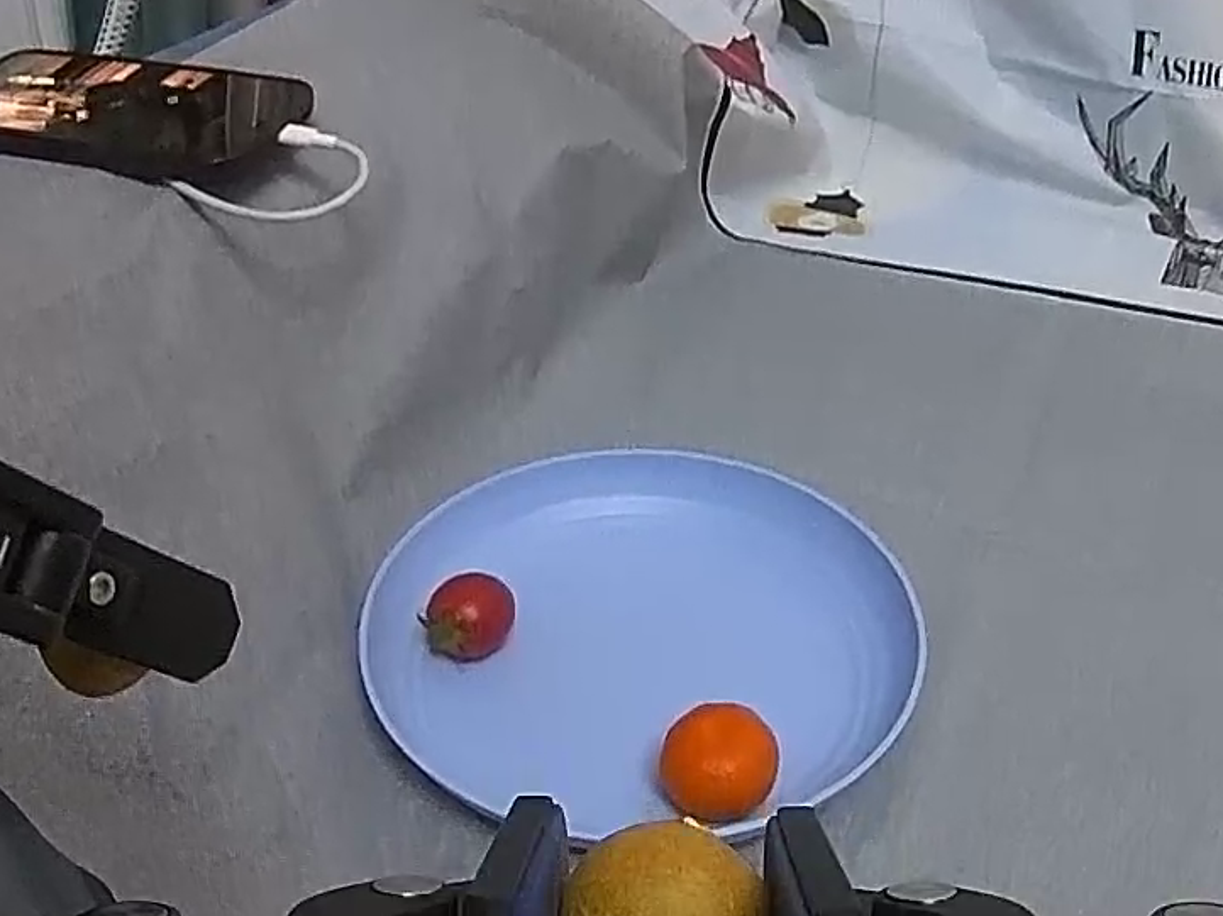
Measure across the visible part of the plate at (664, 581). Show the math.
True size ~ 20.0 cm
Opposite edges: (359, 655), (923, 635)
Size in the image = sqrt((923 - 359)**2 + (655 - 635)**2) = 564 px
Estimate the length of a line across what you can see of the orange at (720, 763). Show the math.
True size ~ 3.7 cm
Opposite edges: (659, 763), (778, 763)
Size in the image = 778 - 659 = 119 px
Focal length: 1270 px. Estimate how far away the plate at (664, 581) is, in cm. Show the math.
Distance from the camera = focal length * true size / size in the image = 1270 * 20.0 / 564 = 45.0 cm
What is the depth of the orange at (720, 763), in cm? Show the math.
Distance from the camera = focal length * true size / size in the image = 1270 * 3.7 / 119 = 39.5 cm
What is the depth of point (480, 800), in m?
0.389
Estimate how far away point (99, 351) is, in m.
0.397
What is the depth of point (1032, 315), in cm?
66.4
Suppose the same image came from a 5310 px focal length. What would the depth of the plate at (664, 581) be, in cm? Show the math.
Distance from the camera = focal length * true size / size in the image = 5310 * 20.0 / 564 = 188.3 cm
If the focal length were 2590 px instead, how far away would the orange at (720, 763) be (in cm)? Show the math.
Distance from the camera = focal length * true size / size in the image = 2590 * 3.7 / 119 = 80.5 cm
